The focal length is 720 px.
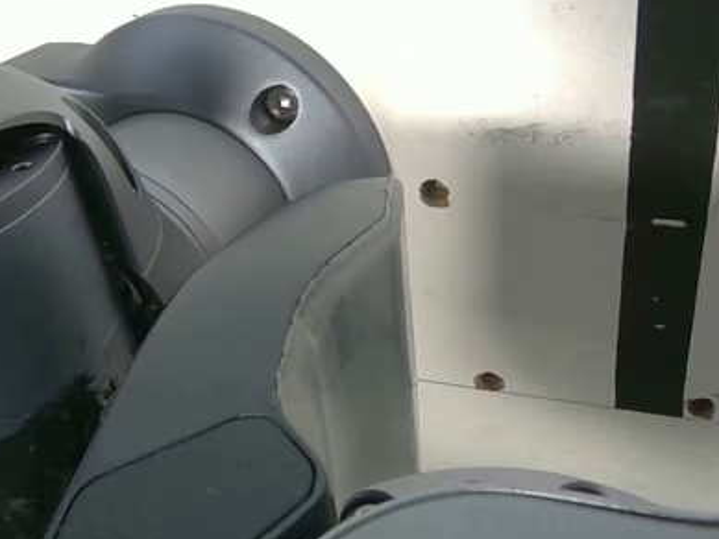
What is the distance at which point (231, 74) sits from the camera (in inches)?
7.36

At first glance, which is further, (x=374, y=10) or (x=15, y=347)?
(x=374, y=10)

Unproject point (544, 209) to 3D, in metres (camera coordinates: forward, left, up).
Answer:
(0.195, -0.051, 0.016)

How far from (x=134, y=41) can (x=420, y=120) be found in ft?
0.261

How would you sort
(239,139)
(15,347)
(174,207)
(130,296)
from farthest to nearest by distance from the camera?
(239,139) > (174,207) > (130,296) > (15,347)

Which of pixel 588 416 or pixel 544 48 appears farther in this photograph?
pixel 588 416

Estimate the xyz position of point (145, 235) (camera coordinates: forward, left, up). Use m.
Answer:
(0.147, 0.043, 0.007)

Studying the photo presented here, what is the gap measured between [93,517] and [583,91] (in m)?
0.147

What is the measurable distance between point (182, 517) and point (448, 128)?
14.3 centimetres

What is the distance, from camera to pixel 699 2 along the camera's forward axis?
153mm

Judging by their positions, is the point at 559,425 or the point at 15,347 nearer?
the point at 15,347

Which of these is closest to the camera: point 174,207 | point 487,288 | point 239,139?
point 174,207

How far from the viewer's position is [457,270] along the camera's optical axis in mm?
216

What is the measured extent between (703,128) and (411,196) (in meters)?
0.079

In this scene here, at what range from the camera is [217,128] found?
188 millimetres

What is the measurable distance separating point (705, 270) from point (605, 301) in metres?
0.029

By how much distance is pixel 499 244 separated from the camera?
206 millimetres

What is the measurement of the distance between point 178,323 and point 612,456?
0.620 feet

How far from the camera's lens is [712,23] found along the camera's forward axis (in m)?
0.154

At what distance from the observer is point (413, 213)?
8.28 inches

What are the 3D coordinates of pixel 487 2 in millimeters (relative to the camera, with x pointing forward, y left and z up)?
(169, -30, 64)

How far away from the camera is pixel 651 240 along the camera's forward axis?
0.618 feet

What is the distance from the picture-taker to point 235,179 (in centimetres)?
18.1
